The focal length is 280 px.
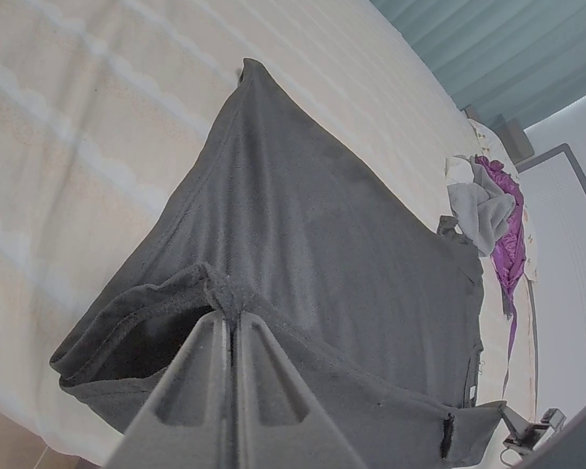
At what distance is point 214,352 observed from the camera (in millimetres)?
74

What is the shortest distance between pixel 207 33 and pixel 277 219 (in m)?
0.214

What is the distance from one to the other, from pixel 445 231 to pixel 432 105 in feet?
1.812

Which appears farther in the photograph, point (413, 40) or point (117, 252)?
point (413, 40)

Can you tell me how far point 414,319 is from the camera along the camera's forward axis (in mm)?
337

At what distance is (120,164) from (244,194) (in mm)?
95

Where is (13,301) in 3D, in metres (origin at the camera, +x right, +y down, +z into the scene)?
(-0.140, 0.044, 0.099)

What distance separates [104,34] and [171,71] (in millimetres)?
68

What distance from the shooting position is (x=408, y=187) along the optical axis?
445 mm

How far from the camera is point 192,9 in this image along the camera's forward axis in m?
0.230

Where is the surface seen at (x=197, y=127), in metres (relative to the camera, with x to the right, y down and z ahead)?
(-0.076, -0.085, 0.202)

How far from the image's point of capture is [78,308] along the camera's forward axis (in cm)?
12.4

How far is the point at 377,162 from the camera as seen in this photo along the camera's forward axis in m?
0.394

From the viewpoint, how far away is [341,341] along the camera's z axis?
0.247 meters

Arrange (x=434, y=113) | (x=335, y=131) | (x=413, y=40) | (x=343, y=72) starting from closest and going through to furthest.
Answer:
(x=335, y=131) < (x=343, y=72) < (x=434, y=113) < (x=413, y=40)

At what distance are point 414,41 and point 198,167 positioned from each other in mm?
1738

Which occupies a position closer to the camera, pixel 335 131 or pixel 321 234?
pixel 321 234

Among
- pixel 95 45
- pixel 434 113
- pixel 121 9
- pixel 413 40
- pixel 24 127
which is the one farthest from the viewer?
pixel 413 40

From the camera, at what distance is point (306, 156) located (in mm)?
276

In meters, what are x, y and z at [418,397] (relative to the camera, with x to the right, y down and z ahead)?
(0.151, 0.191, 0.304)

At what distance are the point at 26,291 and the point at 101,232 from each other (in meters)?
0.055

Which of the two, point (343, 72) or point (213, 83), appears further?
point (343, 72)

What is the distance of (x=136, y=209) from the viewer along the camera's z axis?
0.157 m
